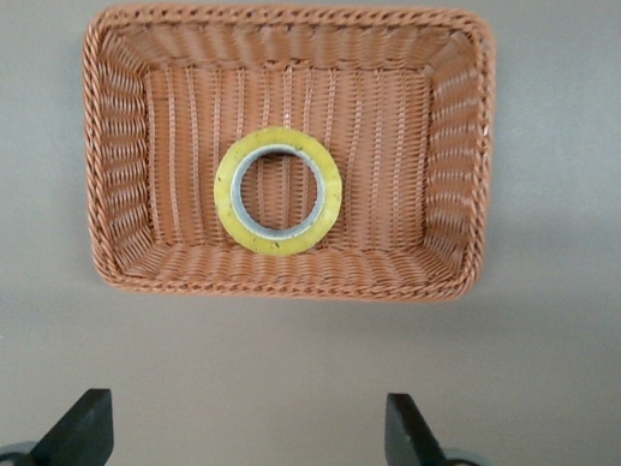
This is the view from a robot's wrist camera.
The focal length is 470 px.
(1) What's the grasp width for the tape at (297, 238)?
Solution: ~4.4 in.
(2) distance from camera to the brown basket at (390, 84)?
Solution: ~17.4 in.
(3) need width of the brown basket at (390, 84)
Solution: ~9.6 in.
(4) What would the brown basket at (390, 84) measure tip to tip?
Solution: ~13.6 in.
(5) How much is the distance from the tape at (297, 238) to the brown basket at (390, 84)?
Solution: ~6.9 in.
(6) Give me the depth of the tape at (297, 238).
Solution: ~16.2 in.
